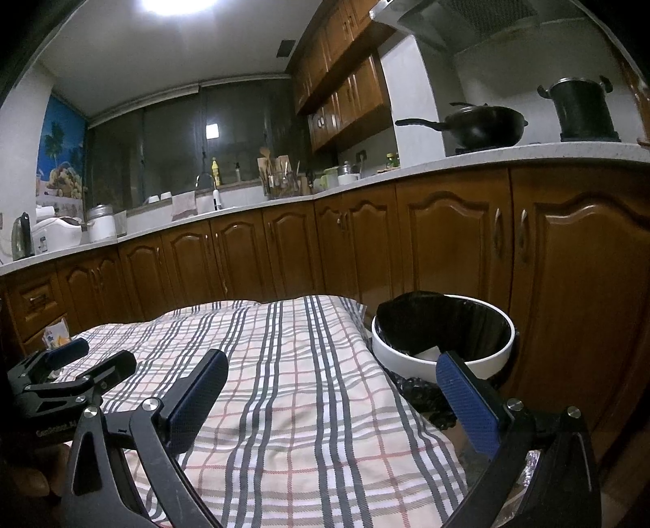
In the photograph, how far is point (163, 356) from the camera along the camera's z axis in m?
0.359

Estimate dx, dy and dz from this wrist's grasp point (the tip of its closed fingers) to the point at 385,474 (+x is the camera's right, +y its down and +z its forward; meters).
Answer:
(0.039, 0.108, 0.011)

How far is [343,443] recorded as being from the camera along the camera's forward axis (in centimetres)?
17.7

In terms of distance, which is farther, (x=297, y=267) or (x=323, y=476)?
(x=297, y=267)

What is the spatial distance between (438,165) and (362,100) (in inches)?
39.95

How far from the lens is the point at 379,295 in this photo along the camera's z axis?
1.129 metres

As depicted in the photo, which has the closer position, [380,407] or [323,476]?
[323,476]

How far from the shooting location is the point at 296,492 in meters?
0.136

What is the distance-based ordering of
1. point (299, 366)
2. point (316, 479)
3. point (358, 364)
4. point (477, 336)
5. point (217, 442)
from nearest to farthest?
point (316, 479) → point (217, 442) → point (358, 364) → point (299, 366) → point (477, 336)

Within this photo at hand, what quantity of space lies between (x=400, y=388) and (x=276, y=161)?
2.045m

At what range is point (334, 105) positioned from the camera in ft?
5.067

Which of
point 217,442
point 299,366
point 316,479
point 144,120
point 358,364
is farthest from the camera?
point 144,120

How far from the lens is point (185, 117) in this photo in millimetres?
1730

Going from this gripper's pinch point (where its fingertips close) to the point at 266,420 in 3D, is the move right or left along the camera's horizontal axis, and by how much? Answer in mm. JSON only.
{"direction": "left", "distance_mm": 64}

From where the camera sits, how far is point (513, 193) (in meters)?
0.428

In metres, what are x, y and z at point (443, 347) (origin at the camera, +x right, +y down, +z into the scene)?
(0.199, 0.120, 0.397)

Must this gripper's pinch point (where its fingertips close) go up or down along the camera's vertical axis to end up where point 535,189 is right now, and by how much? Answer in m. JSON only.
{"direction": "up", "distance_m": 0.226}

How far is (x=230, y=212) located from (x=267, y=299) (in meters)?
0.628

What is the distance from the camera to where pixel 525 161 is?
359 millimetres

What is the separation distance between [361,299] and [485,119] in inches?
40.58

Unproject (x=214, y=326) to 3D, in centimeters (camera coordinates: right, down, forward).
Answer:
(-23.7, 9.7, 46.7)

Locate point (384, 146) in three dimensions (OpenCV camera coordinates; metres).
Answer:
(0.395, -0.970, 1.621)

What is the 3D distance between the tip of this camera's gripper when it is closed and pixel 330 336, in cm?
24.8

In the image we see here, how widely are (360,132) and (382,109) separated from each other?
503 millimetres

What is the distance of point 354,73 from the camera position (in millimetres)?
1196

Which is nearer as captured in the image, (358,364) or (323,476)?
(323,476)

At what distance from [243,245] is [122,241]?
0.879 metres
